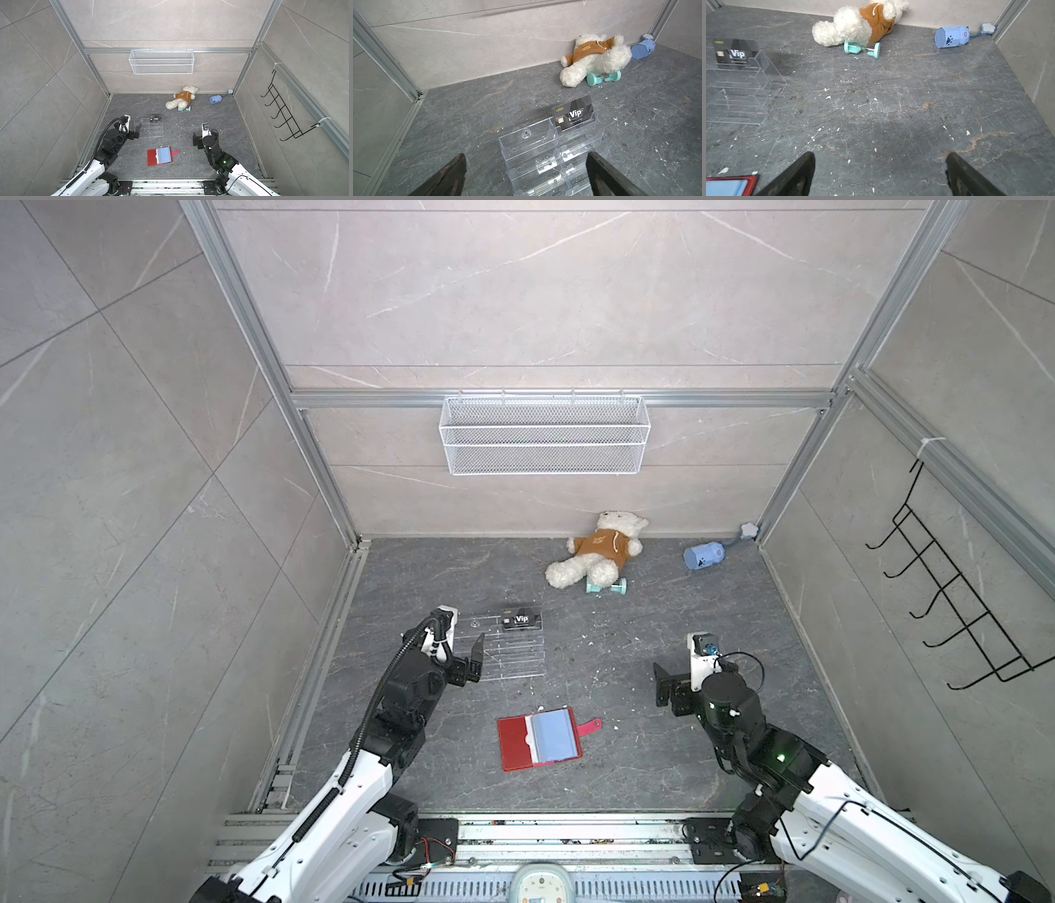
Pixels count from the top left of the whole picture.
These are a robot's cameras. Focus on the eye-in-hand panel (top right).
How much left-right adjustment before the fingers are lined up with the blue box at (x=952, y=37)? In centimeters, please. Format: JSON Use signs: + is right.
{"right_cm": 22.0}
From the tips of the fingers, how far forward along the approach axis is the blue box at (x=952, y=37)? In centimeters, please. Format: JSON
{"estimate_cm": 35.7}
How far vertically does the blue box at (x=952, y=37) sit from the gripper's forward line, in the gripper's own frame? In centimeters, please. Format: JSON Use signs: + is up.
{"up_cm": 1.7}
